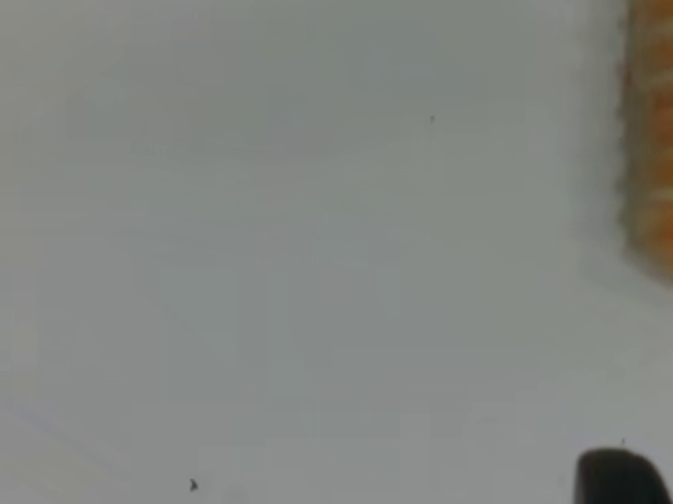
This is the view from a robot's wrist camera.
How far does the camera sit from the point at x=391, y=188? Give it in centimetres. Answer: It's roughly 49.5 cm from the lens.
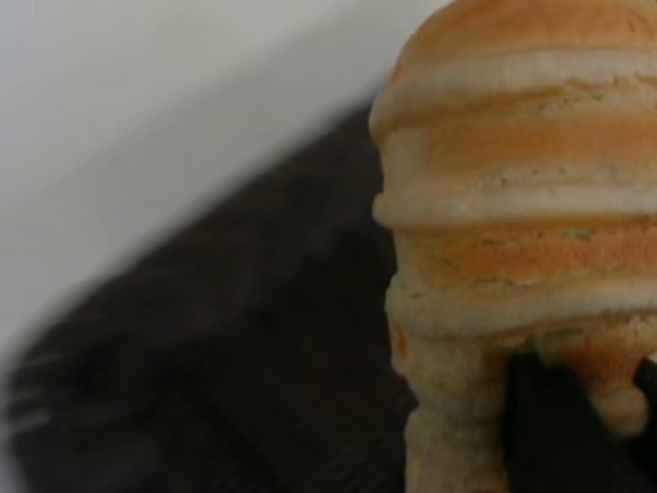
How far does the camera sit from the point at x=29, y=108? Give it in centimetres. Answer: It's roughly 30.8 cm from the lens.
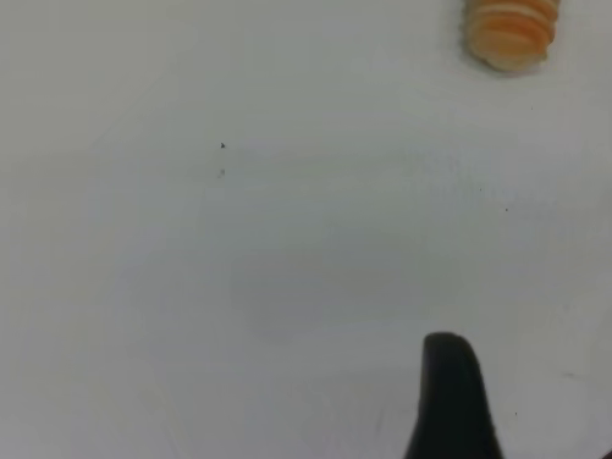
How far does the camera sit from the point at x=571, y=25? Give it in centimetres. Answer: It's roughly 53.6 cm from the lens.
